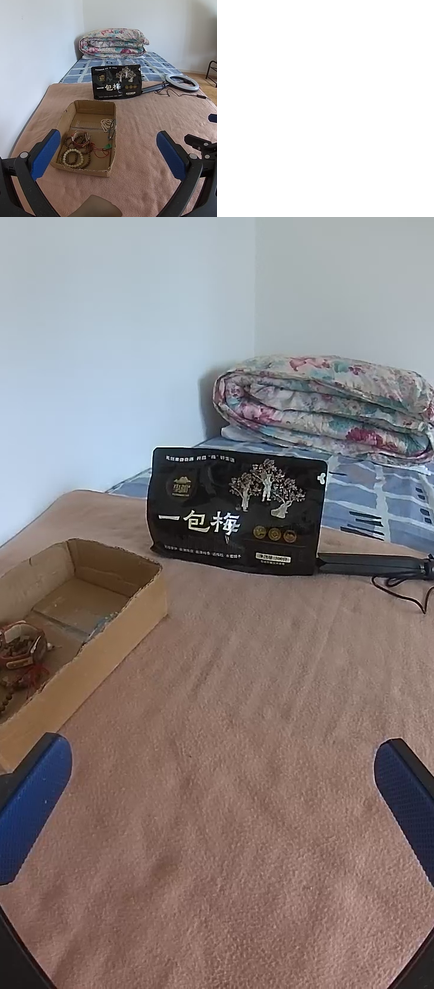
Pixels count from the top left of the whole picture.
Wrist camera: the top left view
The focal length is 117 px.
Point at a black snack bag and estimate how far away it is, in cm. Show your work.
Position in the image: (116, 85)
Endpoints: (115, 65), (117, 99)
Size in pixels = √((117 - 115)² + (99 - 65)²) = 34 px
Real size ≈ 15.8 cm
Depth = focal length × real size / size in pixels = 117 × 15.8 / 34 = 54.4 cm
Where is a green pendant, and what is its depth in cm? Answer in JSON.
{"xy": [108, 146], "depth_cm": 33.0}
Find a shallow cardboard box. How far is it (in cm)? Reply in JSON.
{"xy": [108, 170], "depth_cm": 21.6}
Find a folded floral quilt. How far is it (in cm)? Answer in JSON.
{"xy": [113, 42], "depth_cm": 112.1}
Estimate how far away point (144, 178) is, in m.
0.24
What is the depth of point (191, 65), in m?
1.66
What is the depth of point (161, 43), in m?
1.52
